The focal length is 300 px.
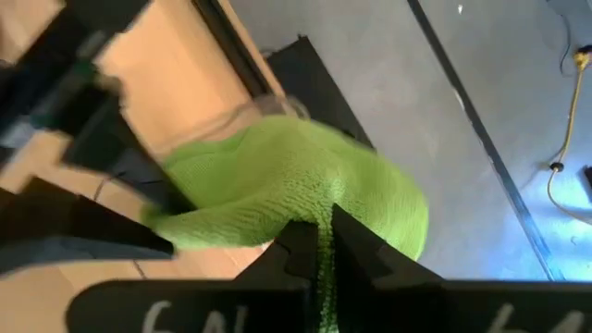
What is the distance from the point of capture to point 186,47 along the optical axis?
31.1 cm

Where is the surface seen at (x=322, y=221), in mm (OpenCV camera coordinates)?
(7, 16, 87)

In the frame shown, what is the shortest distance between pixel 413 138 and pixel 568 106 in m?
1.19

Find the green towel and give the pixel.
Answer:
(323, 235)

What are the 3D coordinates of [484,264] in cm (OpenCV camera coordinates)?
(94.4, 49.4, 151.7)

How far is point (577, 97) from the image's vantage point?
1834 millimetres

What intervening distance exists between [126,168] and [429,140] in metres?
1.49

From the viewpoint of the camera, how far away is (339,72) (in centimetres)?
129.1

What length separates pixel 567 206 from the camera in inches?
69.15

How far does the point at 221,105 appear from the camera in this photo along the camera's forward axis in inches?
12.59

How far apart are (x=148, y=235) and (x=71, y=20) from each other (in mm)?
99

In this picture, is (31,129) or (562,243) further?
(562,243)

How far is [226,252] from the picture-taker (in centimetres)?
31.3

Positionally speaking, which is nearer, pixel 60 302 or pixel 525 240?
pixel 60 302

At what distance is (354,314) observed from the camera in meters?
0.07

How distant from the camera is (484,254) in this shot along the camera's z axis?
4.986 ft

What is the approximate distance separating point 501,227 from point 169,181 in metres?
1.85

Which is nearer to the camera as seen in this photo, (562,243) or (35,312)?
(35,312)
